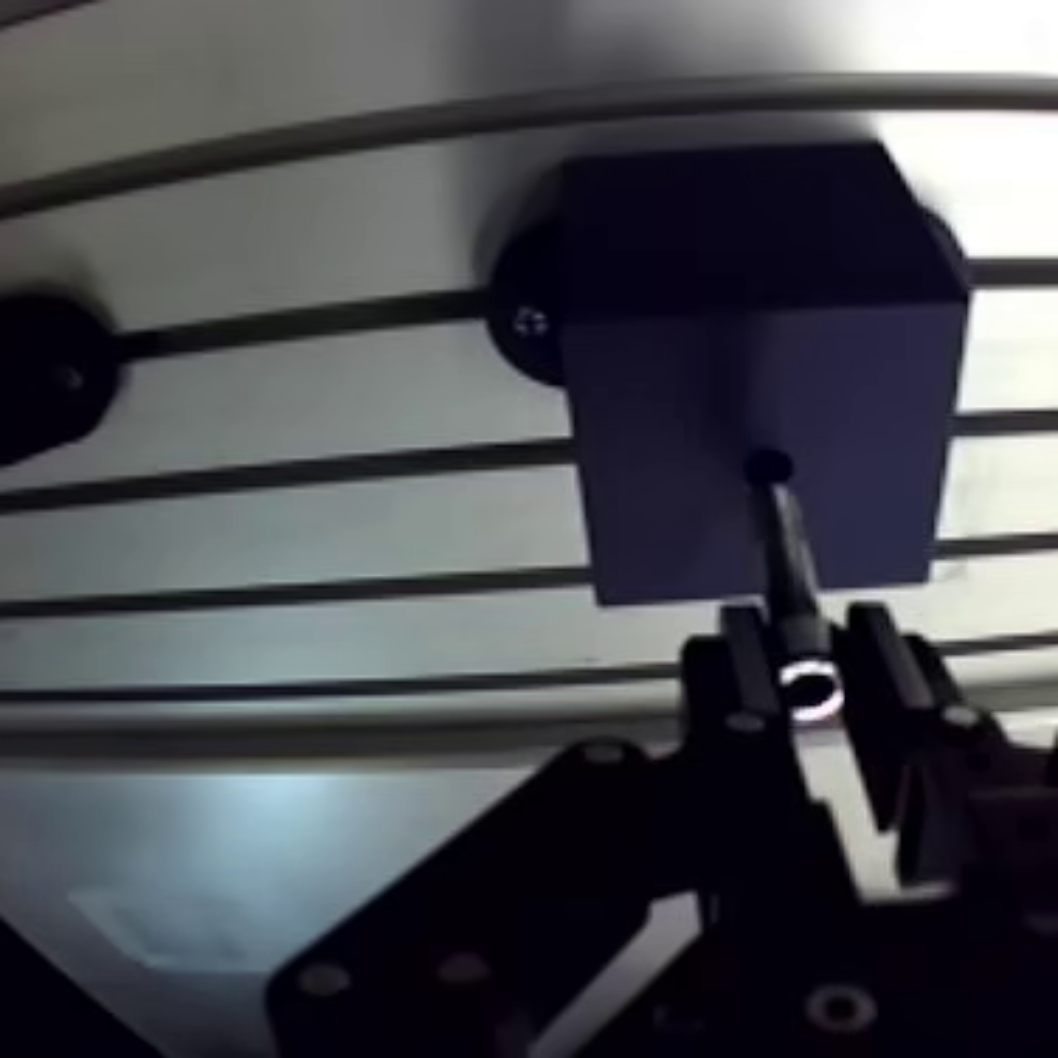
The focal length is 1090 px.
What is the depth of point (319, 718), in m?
0.388
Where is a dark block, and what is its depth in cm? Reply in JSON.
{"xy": [761, 265], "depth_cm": 19.7}
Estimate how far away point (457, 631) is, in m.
0.351
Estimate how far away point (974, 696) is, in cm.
38.0
